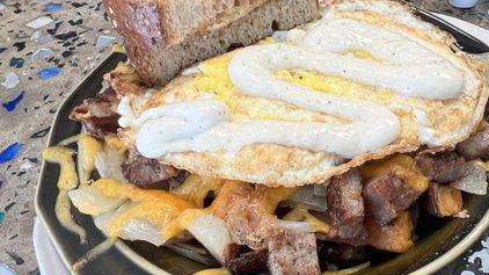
Input: what is distance of the fried egg to the camera
Report lengths in m. Roughly is fine. Leave out the unit.
Output: 0.34
